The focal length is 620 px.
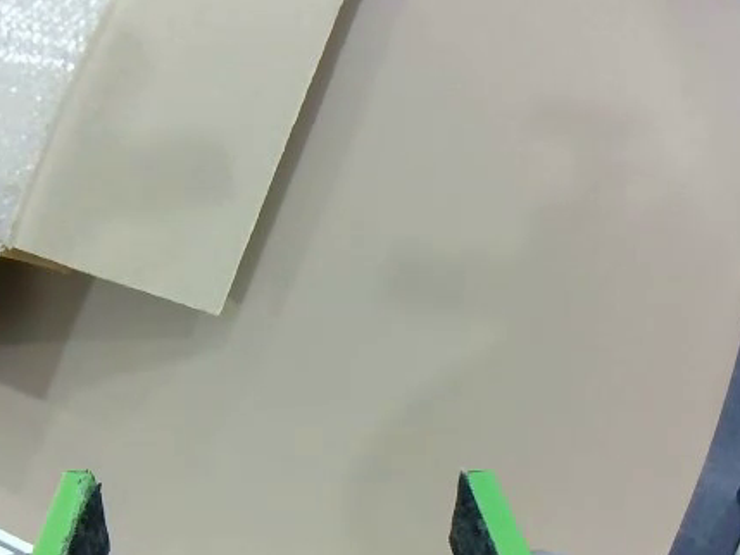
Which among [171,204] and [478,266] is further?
[478,266]

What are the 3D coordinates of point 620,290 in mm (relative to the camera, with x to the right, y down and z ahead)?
(170, 7, 402)

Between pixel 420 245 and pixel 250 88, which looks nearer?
pixel 250 88

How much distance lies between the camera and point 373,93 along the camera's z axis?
0.398 m

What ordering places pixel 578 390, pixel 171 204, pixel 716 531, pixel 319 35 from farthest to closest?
pixel 716 531, pixel 578 390, pixel 319 35, pixel 171 204

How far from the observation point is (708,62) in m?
0.427

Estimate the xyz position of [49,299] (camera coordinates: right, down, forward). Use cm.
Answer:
(-20.8, 1.1, 37.1)

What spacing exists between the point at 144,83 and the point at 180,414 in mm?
201

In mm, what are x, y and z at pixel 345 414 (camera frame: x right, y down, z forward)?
(-14, 85, 381)

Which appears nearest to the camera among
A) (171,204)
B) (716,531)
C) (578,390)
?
(171,204)

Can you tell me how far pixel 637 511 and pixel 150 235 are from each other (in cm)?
36.6

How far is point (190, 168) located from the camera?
0.330m

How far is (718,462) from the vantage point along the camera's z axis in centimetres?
129.2

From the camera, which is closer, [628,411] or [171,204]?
[171,204]

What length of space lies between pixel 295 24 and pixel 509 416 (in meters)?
0.277

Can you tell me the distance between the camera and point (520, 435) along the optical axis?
0.389m

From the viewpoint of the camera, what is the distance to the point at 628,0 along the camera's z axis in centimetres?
42.4

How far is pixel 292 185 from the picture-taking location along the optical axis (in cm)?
38.9

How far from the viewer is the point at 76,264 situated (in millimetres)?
297

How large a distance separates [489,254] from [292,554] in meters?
0.230

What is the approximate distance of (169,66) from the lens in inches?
12.34

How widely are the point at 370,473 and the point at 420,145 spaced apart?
0.211 meters

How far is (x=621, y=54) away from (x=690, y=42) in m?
0.072
